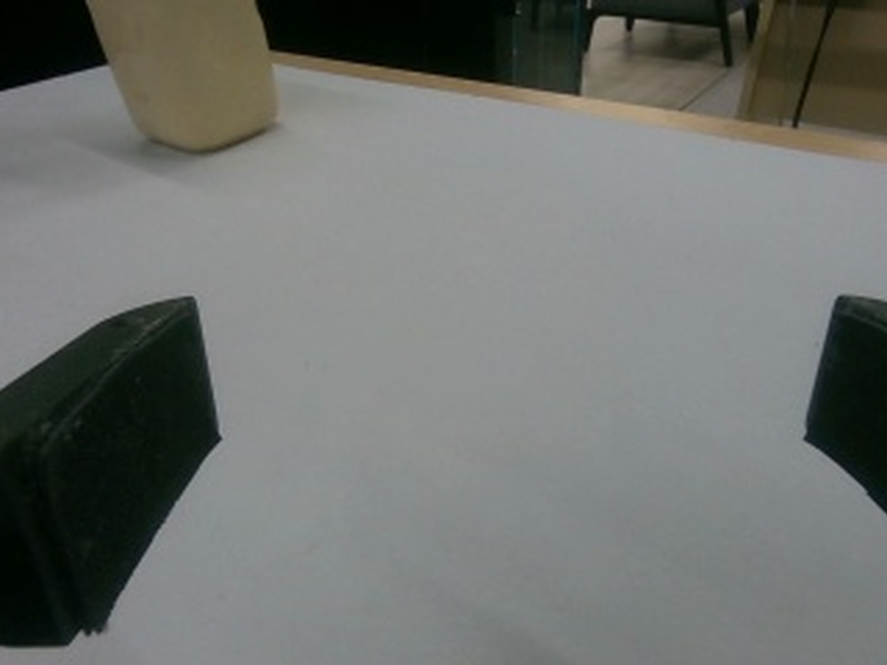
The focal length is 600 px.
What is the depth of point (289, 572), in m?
0.161
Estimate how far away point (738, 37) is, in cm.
334.9
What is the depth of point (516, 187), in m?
0.346
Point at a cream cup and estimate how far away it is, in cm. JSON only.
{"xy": [184, 70], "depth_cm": 36.8}
